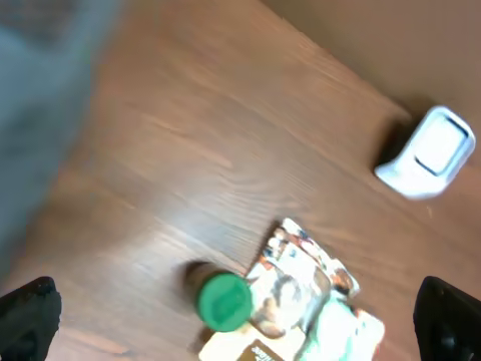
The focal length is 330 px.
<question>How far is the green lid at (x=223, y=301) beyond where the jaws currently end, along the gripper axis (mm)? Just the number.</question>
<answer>201</answer>
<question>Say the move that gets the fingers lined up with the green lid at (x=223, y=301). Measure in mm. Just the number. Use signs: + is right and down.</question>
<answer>[+5, +213]</answer>
